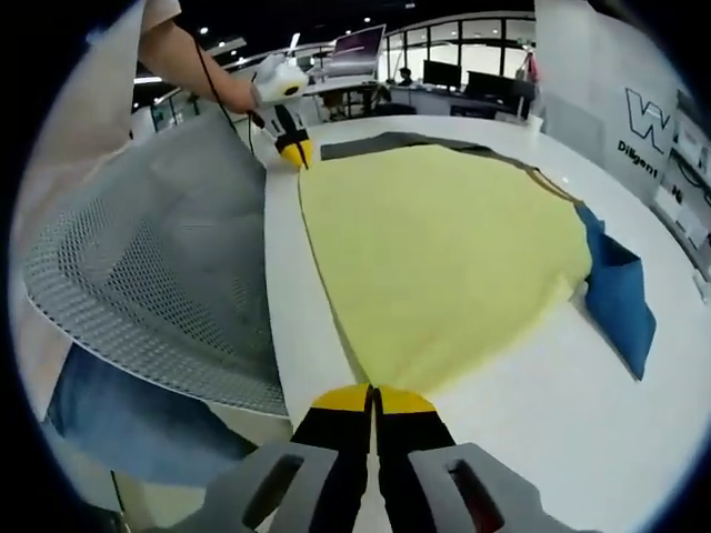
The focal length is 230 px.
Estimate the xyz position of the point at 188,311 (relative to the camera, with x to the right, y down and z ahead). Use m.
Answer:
(-0.105, 0.020, 0.107)

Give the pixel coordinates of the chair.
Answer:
(156,289)

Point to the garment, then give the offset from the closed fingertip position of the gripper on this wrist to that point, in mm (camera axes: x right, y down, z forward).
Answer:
(444,255), offset (53, -74, 63)

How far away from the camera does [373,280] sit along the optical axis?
0.18 metres

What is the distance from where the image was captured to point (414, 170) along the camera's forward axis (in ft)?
1.03

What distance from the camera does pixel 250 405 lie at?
0.342 feet

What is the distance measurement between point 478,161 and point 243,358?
0.43 metres

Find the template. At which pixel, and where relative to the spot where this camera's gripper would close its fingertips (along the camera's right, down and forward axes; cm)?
(389, 141), offset (3.0, -33.3, 29.4)

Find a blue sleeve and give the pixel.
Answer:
[617, 294]

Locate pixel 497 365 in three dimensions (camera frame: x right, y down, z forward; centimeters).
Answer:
(8.2, 5.7, 12.8)

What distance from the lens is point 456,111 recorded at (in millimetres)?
1739

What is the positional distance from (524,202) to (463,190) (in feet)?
0.29

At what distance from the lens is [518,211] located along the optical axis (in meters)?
0.24

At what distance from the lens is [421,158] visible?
350mm

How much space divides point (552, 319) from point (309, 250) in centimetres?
21.9

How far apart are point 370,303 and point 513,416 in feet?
0.41

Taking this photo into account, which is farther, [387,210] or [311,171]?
[311,171]

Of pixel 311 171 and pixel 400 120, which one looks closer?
pixel 311 171

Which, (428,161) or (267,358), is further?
(428,161)

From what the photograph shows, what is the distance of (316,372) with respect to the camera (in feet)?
0.45

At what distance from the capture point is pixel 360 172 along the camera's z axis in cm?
31.6
